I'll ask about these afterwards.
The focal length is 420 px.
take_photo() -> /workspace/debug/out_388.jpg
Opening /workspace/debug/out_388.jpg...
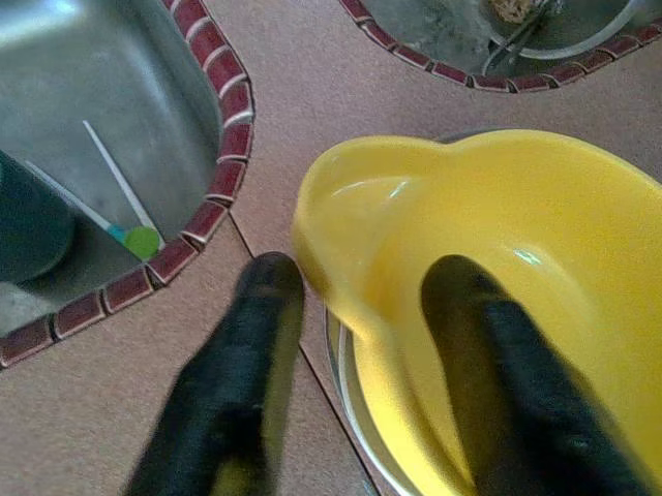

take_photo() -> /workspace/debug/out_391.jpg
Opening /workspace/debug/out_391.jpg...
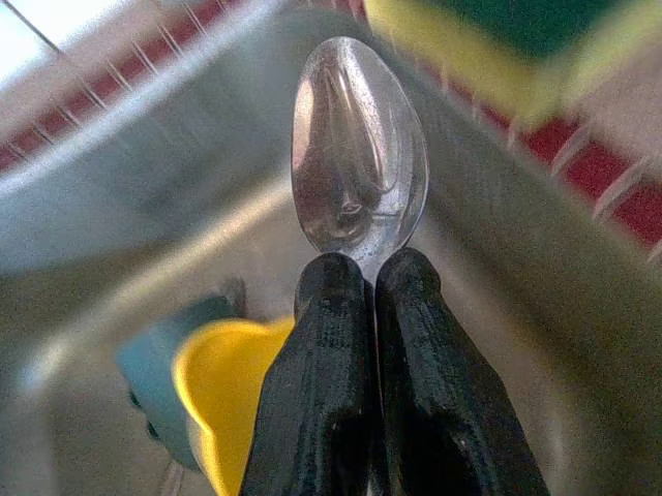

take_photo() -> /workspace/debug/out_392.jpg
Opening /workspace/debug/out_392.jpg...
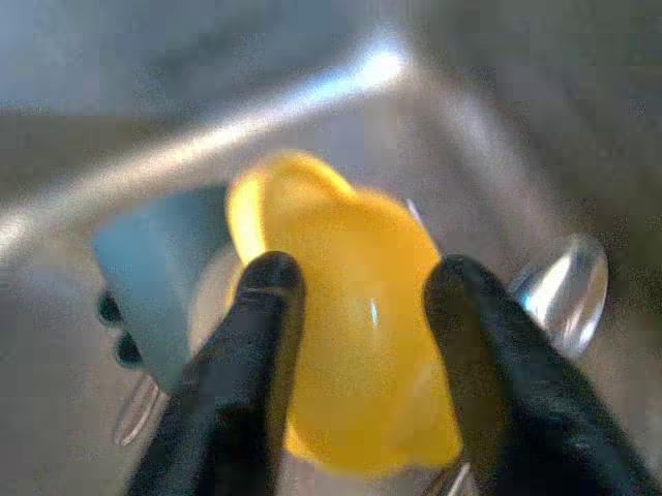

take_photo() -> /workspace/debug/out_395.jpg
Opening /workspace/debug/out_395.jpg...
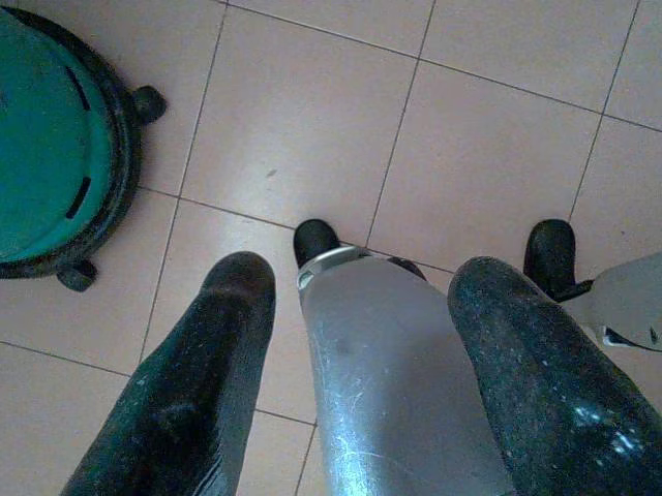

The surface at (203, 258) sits 62 cm from the camera.
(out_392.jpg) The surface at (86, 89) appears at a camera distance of 23 cm.
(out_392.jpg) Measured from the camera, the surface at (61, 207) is 27 cm away.
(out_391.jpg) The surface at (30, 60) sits 28 cm from the camera.
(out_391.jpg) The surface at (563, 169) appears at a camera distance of 14 cm.
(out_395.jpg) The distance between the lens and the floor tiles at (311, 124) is 60 cm.
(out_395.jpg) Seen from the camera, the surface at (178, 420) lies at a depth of 6 cm.
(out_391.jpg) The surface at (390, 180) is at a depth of 12 cm.
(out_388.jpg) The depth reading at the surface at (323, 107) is 19 cm.
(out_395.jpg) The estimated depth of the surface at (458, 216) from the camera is 63 cm.
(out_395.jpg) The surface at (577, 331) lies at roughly 7 cm from the camera.
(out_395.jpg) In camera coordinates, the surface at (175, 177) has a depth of 61 cm.
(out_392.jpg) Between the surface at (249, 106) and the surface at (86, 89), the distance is 9 cm.
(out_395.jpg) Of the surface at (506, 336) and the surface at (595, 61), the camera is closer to the surface at (506, 336).
